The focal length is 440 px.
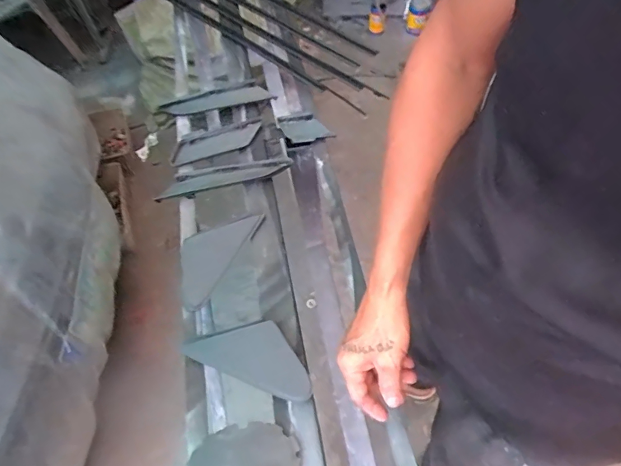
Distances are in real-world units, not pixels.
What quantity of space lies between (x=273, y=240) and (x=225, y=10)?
2.179 ft

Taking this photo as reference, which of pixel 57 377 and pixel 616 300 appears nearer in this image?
pixel 616 300

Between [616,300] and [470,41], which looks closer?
[616,300]

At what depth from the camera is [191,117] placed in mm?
813

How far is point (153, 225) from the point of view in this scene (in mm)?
1584

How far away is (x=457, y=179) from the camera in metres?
0.37

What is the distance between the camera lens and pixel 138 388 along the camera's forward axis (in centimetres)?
128.8

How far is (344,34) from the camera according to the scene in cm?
198.0

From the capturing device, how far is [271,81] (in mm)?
1411

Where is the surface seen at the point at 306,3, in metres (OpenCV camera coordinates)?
(-0.017, -0.984, 1.874)

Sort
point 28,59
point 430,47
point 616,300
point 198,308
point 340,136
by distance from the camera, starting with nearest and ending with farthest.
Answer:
point 616,300, point 430,47, point 198,308, point 28,59, point 340,136

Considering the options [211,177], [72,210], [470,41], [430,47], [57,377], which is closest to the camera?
[470,41]

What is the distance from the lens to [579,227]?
0.781 ft

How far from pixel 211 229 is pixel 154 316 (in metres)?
0.83

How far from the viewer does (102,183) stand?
1.53 meters

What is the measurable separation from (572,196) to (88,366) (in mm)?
1026

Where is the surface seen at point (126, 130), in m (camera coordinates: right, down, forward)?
(-0.720, -0.400, 1.715)

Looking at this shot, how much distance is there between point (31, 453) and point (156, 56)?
1.36m

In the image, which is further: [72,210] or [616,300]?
[72,210]

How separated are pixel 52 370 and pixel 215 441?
55.5 centimetres

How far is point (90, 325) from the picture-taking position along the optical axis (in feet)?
3.35

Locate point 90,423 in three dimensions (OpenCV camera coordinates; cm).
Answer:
(-47.9, 41.5, 95.1)

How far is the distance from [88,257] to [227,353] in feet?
2.30
